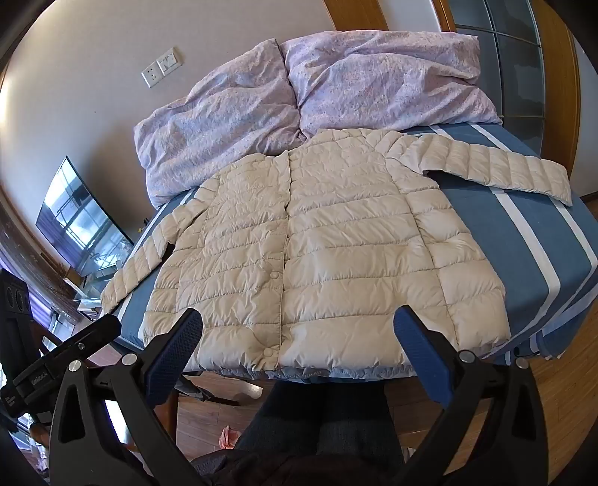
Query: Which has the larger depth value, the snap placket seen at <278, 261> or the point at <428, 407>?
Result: The point at <428, 407>.
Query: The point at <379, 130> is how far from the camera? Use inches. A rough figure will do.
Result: 20 inches.
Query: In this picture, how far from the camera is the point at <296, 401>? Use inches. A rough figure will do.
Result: 15 inches.
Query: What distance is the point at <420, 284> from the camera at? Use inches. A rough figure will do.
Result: 8 inches.
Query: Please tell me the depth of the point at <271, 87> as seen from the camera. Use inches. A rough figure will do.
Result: 21 inches.
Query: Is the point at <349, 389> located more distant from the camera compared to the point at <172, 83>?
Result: No.
